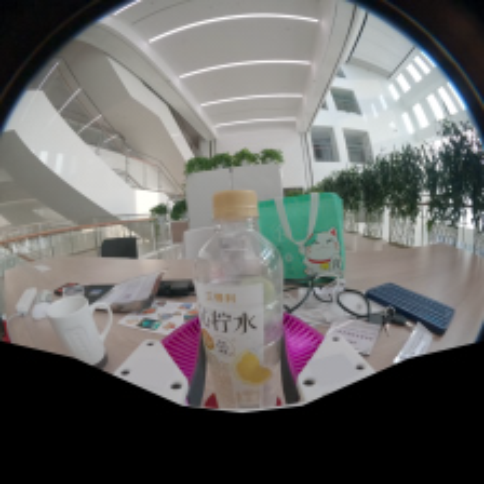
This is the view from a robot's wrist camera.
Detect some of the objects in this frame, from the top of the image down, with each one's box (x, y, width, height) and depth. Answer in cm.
green potted plant: [259, 149, 24, 15]; 291.5 cm
green potted plant: [233, 149, 26, 17]; 297.4 cm
green potted plant: [212, 153, 21, 16]; 301.2 cm
green potted plant: [361, 156, 28, 82]; 271.8 cm
green potted plant: [184, 158, 30, 17]; 302.7 cm
green tote bag: [259, 192, 87, 87]; 49.2 cm
green potted plant: [171, 199, 17, 21]; 329.4 cm
green potted plant: [149, 203, 22, 41]; 326.4 cm
black chair: [99, 238, 39, 21]; 144.0 cm
sticker sheet: [119, 300, 80, 35]; 38.1 cm
white paper: [331, 320, 51, 37]; 22.9 cm

